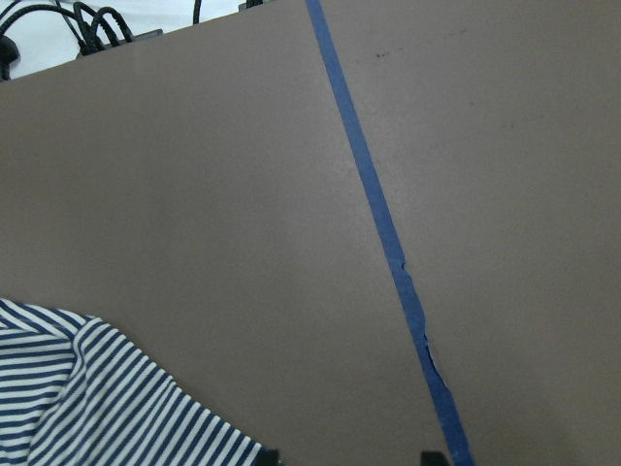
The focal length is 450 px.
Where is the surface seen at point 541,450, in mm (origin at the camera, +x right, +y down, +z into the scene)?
(108, 103, 209)

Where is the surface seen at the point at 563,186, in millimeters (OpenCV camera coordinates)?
(143, -25, 255)

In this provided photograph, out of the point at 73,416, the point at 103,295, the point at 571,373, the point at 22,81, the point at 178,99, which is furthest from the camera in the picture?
the point at 22,81

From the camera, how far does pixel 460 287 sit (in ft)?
0.794

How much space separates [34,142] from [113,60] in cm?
8.3

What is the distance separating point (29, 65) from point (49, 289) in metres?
0.325

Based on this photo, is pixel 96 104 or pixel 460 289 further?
pixel 96 104

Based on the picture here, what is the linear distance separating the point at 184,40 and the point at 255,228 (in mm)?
166

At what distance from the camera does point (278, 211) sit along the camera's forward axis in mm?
273

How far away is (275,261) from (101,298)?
0.351 ft

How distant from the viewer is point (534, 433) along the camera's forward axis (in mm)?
212

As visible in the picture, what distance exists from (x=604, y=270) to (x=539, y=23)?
0.560 ft

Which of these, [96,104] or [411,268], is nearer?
[411,268]

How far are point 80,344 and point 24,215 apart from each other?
0.105 meters

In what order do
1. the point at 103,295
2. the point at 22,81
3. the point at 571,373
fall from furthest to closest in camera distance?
the point at 22,81 → the point at 103,295 → the point at 571,373

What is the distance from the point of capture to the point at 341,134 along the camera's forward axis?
0.288 meters

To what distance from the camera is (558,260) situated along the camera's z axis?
0.240 m

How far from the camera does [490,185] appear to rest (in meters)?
0.261

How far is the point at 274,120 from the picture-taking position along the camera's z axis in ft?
0.978

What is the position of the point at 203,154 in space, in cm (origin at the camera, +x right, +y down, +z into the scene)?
(-7.1, -5.1, 29.6)

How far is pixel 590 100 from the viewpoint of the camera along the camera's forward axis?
0.894 feet

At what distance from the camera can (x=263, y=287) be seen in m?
0.257
